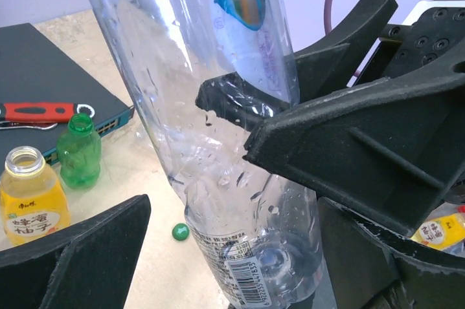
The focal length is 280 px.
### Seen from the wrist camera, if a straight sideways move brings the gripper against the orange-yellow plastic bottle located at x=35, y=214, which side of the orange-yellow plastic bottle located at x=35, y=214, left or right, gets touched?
right

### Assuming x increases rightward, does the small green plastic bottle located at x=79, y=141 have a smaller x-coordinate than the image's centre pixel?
yes

